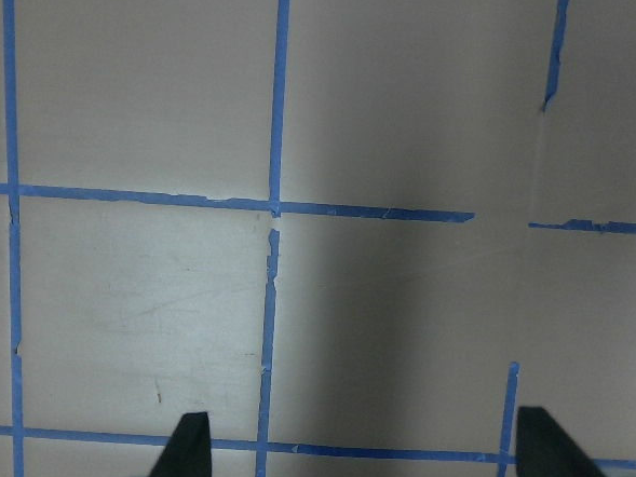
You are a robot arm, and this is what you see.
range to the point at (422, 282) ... 19 inches
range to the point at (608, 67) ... 18 inches
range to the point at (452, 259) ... 19 inches
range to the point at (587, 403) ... 19 inches
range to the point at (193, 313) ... 19 inches
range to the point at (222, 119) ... 18 inches
